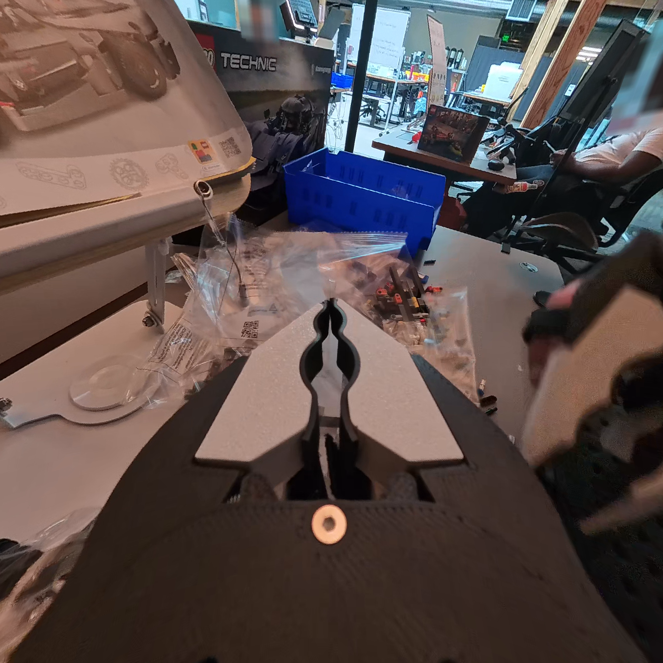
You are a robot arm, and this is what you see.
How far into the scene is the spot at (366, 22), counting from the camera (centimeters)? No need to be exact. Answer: approx. 112 centimeters
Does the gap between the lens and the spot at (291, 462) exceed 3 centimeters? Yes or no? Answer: yes
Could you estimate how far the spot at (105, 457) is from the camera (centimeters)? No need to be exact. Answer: approx. 22 centimeters
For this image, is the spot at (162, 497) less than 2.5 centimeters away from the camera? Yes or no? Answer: no
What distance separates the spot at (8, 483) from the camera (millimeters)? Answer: approx. 203 millimeters
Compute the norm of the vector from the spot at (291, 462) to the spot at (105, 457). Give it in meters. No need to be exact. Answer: approx. 0.24 meters
